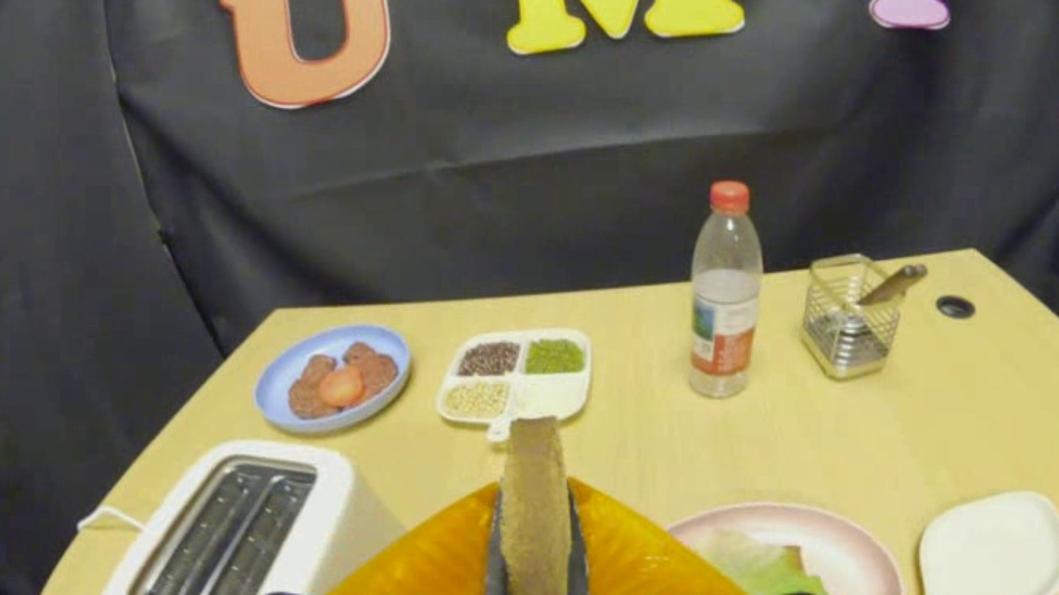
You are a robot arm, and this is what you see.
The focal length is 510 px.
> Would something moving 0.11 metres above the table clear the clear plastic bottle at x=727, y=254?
no
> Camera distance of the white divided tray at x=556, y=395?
0.499 metres
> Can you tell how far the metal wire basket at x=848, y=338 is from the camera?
0.442 metres
